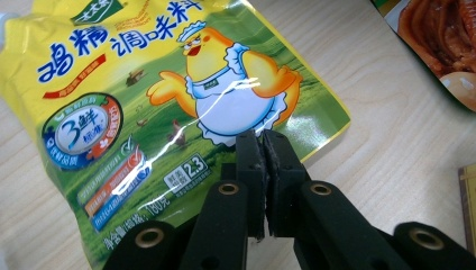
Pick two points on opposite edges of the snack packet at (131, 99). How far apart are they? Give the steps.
Physical size ≈ 14.2 cm
Opposite edges: (39, 149), (271, 25)
Size in pixels = sqrt((271 - 39)^2 + (149 - 25)^2) = 263 px
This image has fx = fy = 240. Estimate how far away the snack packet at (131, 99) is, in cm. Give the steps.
Depth = focal length * physical size / size in pixels = 240 * 14.2 / 263 = 13.0 cm
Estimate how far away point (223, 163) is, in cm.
9.0
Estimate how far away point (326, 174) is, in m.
0.12
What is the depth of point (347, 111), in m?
0.12
